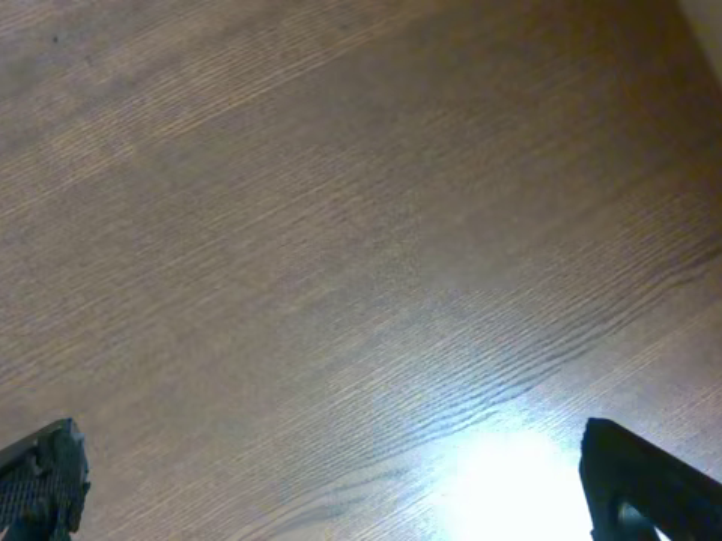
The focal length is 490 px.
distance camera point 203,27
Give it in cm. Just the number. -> 31.6
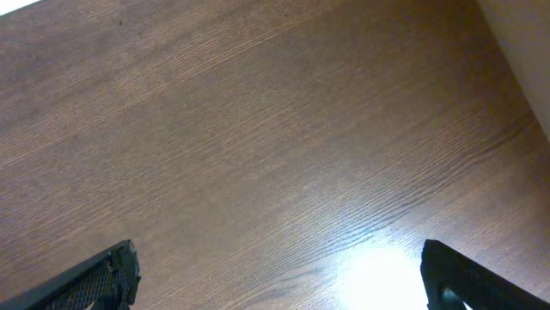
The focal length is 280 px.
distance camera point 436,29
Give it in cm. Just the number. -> 36.6
